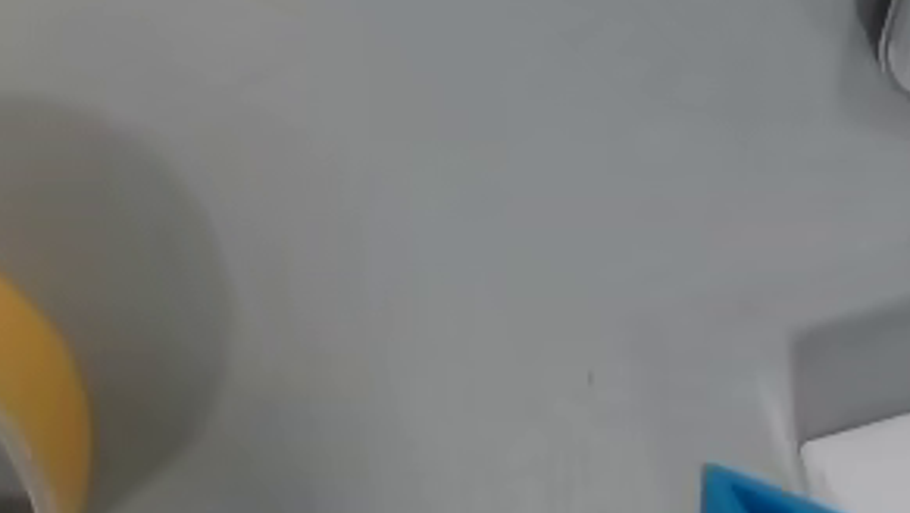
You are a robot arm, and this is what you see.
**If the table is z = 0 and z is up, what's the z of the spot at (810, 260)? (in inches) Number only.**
0.0

